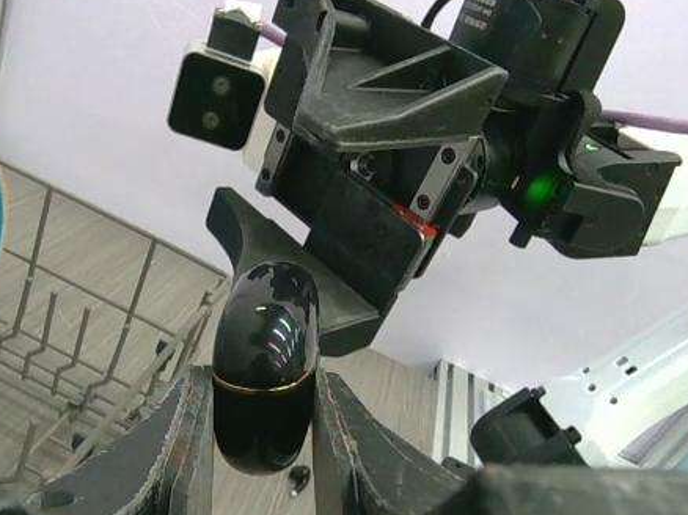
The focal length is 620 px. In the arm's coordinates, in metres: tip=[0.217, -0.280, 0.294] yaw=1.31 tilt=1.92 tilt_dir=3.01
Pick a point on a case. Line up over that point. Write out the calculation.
Case: at (264, 344)
Spot straight below the gripper: (263, 383)
Gap right in the image ≈ -0.006 m
Gap up in the image ≈ -0.012 m, after correcting for the viewing angle (in raw pixels, the point is above the landing spot)
Image right, in the arm's axes = (cos(yaw), sin(yaw)) = (cos(1.31), sin(1.31)) = (0.258, 0.966)
Image up, in the arm's axes = (-sin(yaw), cos(yaw)) = (-0.966, 0.258)
Move = gap right · image right + gap up · image up = -0.006 · (0.258, 0.966) + (-0.012) · (-0.966, 0.258) = (0.010, -0.009) m
New position = tip + move = (0.217, -0.280) + (0.010, -0.009) = (0.227, -0.289) m
Distance to move = √(0.010² + (-0.009)²) = 0.013 m
Already lined up (within 0.02 m)? 0.013 < 0.02, so yes
